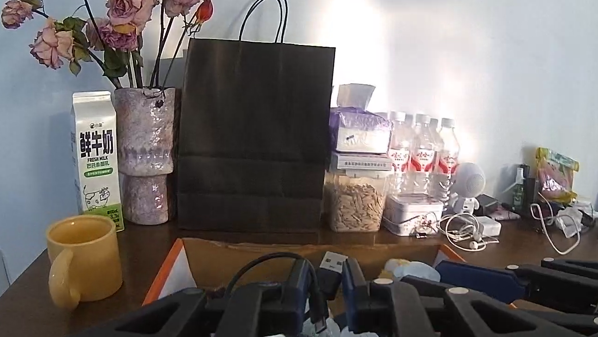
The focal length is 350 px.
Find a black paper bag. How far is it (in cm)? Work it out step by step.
Pixel: (254, 137)
Opposite edges: (181, 107), (327, 117)
Span in the image = √((327 - 181)² + (117 - 107)²) = 146 px
True span ≈ 24.5 cm
Distance = focal length · true span / span in the image = 350 · 24.5 / 146 = 58.7 cm
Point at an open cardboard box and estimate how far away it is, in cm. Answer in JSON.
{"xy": [189, 258], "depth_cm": 37.3}
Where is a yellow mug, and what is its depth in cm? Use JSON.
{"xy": [85, 260], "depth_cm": 30.5}
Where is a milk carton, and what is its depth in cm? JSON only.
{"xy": [96, 158], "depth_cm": 45.4}
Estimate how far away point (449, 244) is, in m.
0.607
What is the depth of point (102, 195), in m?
0.473
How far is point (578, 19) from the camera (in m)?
0.775
